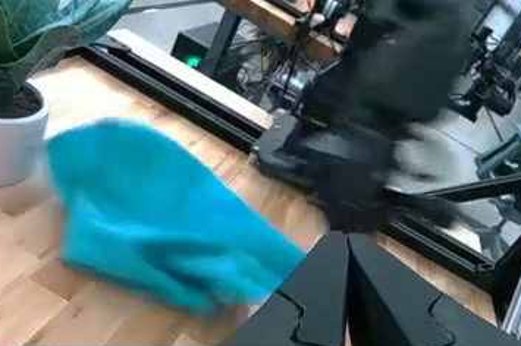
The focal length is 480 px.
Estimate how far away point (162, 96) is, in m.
0.726
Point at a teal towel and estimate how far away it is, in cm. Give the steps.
Position in the image: (165, 233)
Edges: (140, 288), (192, 155)
Size in the image = sqrt((192 - 140)^2 + (288 - 155)^2) = 143 px
True size ≈ 13.7 cm
Distance from the camera = focal length * true size / size in the image = 480 * 13.7 / 143 = 46.0 cm
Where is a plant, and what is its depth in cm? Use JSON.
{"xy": [11, 31], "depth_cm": 38.2}
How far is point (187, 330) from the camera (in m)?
0.414
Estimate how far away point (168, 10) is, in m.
3.668
